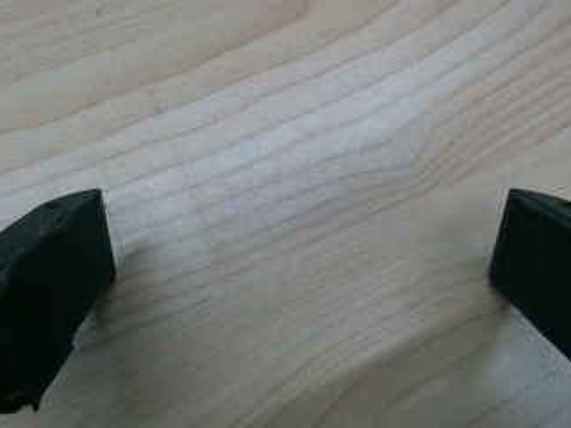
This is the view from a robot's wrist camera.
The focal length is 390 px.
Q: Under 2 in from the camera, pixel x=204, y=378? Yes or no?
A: no
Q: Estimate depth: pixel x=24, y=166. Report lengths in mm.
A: 106
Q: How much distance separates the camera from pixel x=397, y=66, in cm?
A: 12.5
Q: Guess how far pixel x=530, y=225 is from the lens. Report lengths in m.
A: 0.076
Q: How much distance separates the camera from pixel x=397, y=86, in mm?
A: 122
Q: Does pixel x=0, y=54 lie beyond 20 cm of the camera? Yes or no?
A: no
